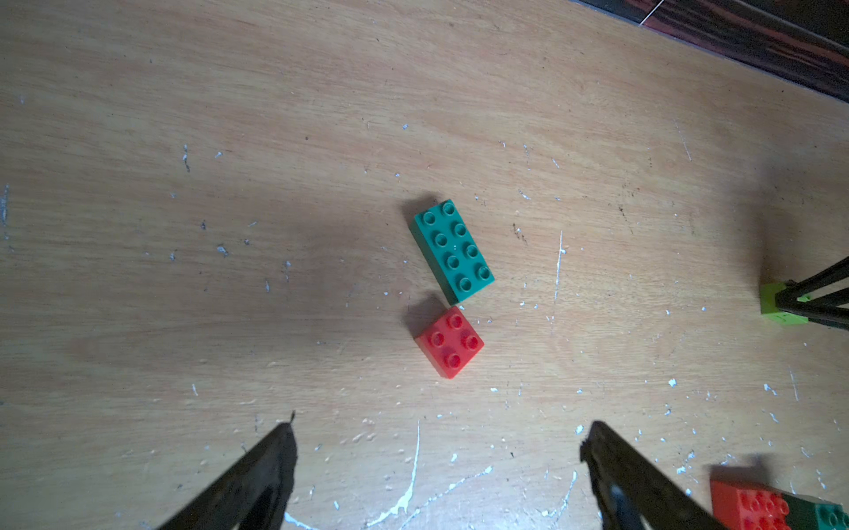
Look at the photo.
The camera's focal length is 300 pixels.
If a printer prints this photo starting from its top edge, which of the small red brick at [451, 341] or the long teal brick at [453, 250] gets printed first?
the long teal brick
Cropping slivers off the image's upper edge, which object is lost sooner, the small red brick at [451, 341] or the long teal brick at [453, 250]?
the long teal brick
